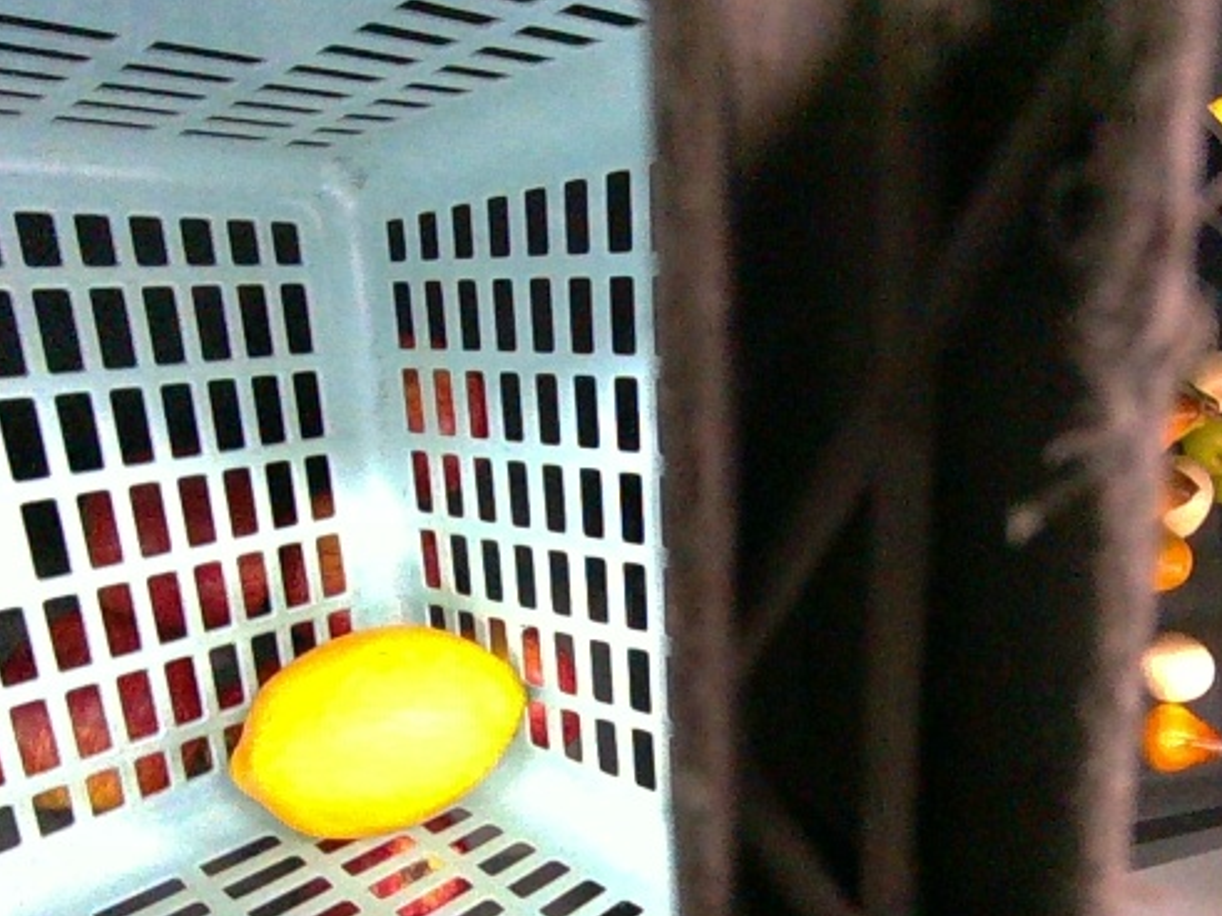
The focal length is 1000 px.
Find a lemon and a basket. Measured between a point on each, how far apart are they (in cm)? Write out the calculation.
Lemon: at (389, 723), depth ≈ 29.9 cm
Basket: at (294, 362), depth ≈ 30.7 cm
Difference across the image ≈ 11.6 cm
Depth difference = 30.7 - 29.9 = 0.8 cm
Distance = √(difference across the image² + depth difference²) = √(11.6² + 0.8²) = 11.6 cm
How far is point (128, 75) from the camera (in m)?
0.212
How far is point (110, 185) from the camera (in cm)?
26.0
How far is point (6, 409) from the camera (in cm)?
25.5
